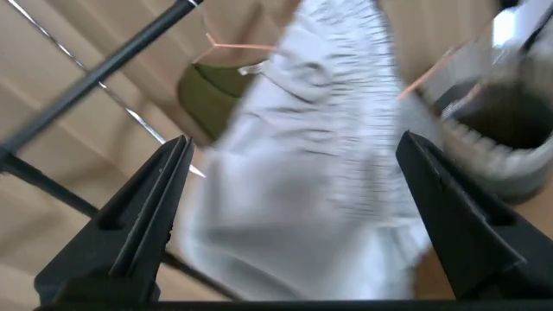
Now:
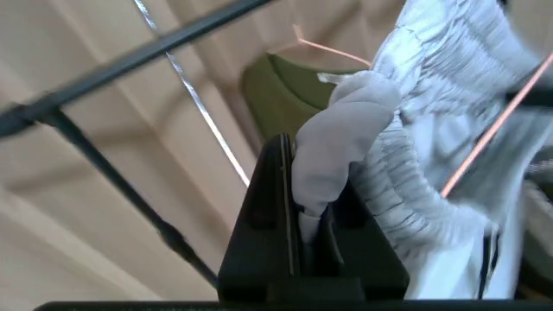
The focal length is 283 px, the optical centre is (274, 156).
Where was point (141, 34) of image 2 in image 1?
[73, 77]
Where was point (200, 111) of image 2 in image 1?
[150, 131]
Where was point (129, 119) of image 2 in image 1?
[84, 158]
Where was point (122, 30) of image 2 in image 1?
[53, 78]
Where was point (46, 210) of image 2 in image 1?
[25, 271]
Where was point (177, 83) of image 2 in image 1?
[121, 112]
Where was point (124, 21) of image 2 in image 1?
[53, 68]
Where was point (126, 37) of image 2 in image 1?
[60, 83]
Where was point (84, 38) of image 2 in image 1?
[18, 94]
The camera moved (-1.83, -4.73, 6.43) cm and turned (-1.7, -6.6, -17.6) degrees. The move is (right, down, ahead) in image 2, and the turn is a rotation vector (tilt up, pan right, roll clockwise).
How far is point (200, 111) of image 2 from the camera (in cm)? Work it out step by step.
Match in image 1: (150, 131)
Lens distortion: small
Without the rotation = (150, 131) rotated by (1.7, 6.6, 17.6) degrees = (200, 94)
Parallax in y = 94 - 111 = -17 px
Pixels from centre = 94 - 156 = -62 px
Depth = (focal length · move down - pixels from centre · move ahead) / parallax = (283 · (-4.73) - (-62) · 6.43) / (-17) = (-1338.59 - (-398.66)) / (-17) = -939.93 / (-17) = 55.3 cm
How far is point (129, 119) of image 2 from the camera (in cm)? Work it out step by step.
Match in image 1: (84, 158)
Lens distortion: small
Without the rotation = (84, 158) rotated by (1.7, 6.6, 17.6) degrees = (136, 101)
Parallax in y = 101 - 119 = -18 px
Pixels from centre = 101 - 156 = -55 px
Depth = (focal length · move down - pixels from centre · move ahead) / parallax = (283 · (-4.73) - (-55) · 6.43) / (-18) = (-1338.59 - (-353.65)) / (-18) = -984.94 / (-18) = 54.7 cm
